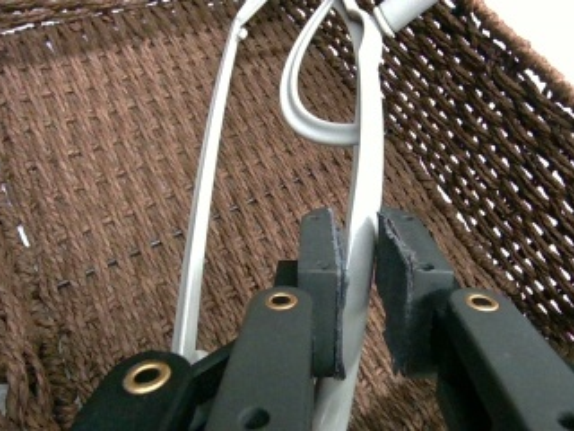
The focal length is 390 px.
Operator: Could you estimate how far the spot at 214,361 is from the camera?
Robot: 2.7 inches or so.
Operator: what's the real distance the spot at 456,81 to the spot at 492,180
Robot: Roughly 2.5 inches in a straight line.
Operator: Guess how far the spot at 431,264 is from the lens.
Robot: Maybe 3.0 inches.
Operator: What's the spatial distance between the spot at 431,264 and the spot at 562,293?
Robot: I get 7.5 inches.
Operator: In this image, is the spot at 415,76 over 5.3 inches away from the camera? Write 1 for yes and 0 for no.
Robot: 1
